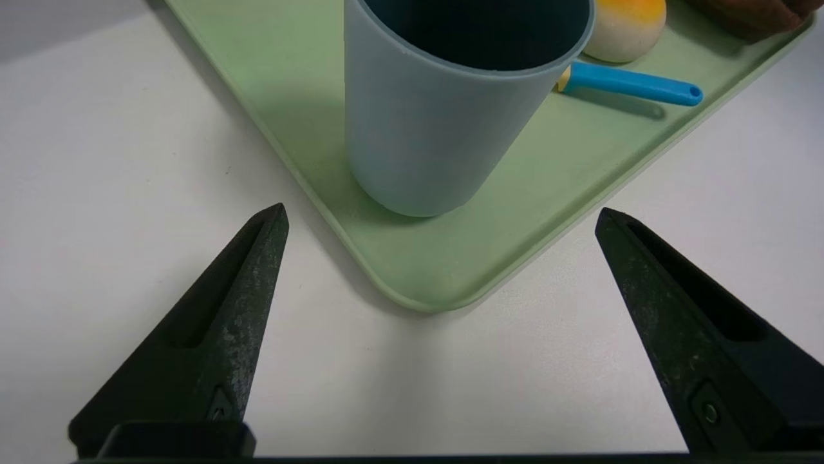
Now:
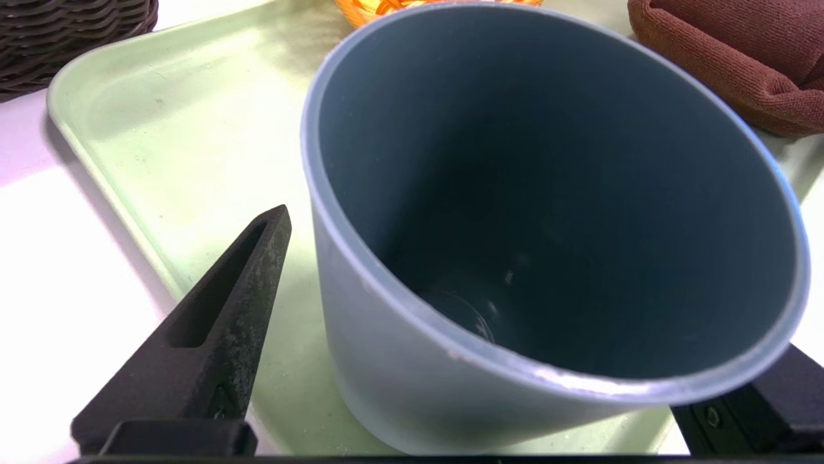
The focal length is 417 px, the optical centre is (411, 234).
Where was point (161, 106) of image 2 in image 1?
out of view
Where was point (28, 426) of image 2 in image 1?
[155, 177]
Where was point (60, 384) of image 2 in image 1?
[170, 156]
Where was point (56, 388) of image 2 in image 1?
[168, 158]
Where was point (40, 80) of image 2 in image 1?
out of view
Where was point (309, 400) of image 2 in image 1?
[331, 182]
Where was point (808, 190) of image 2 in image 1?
[750, 86]
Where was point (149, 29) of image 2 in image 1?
out of view
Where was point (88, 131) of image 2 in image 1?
out of view
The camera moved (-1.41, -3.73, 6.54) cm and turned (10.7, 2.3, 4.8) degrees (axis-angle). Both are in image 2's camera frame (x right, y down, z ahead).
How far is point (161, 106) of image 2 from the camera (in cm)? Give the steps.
Match in image 1: out of view, so can't triangulate
Estimated depth: about 19.1 cm
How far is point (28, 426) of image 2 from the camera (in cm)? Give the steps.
Match in image 1: (155, 177)
Lens distortion: small
Without the rotation = (155, 177) rotated by (-10.7, -2.3, -4.8) degrees = (132, 278)
Disparity in y = 278 - 426 = -148 px
Pixels from centre = 278 - 234 = 44 px
Depth = (focal length * move down - pixels from centre * move ahead) / disparity = (417 * (-3.73) - 44 * 6.54) / (-148) = (-1555.41 - 287.76) / (-148) = -1843.17 / (-148) = 12.5 cm
